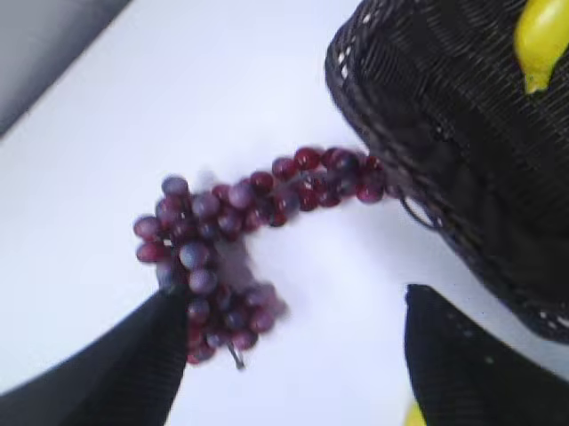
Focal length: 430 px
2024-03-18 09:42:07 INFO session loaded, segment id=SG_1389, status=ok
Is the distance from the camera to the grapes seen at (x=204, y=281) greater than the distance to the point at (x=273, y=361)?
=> no
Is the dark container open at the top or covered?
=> It is open, with its inside visible.
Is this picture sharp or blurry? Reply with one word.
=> Blurry
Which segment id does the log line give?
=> SG_1389
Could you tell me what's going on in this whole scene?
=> A bunch of dark red and purple grapes lies on a white surface, next to a dark basket-like container with something yellow in it. Another bit of yellow peeks in at the bottom edge. Dark gripper fingers reach in from the bottom of the view.
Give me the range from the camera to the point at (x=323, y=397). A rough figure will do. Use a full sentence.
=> Seen from the camera, the point at (x=323, y=397) lies at a depth of 32 cm.
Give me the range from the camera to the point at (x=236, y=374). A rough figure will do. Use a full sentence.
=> In this image, the depth of the point at (x=236, y=374) is roughly 34 cm.
